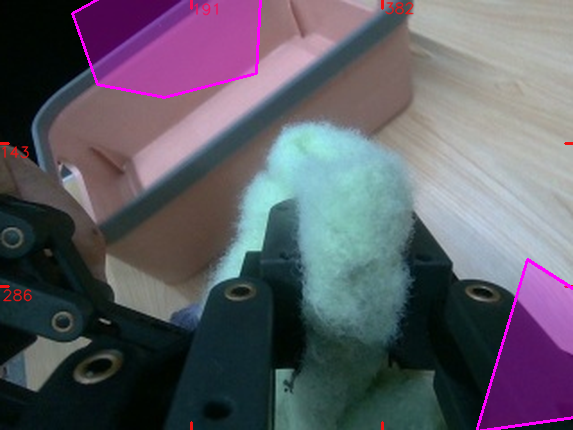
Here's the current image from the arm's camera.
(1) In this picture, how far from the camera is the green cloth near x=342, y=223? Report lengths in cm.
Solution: 7.1 cm
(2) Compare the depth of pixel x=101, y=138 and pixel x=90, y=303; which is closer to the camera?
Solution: Pixel x=90, y=303
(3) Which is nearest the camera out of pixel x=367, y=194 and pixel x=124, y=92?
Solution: Pixel x=367, y=194
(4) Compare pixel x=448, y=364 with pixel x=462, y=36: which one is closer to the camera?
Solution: Pixel x=448, y=364
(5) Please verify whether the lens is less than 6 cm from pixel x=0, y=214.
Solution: Nope
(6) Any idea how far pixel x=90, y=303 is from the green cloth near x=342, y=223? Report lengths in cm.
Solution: 6.8 cm
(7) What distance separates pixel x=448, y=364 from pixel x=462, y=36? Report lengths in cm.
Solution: 32.4 cm
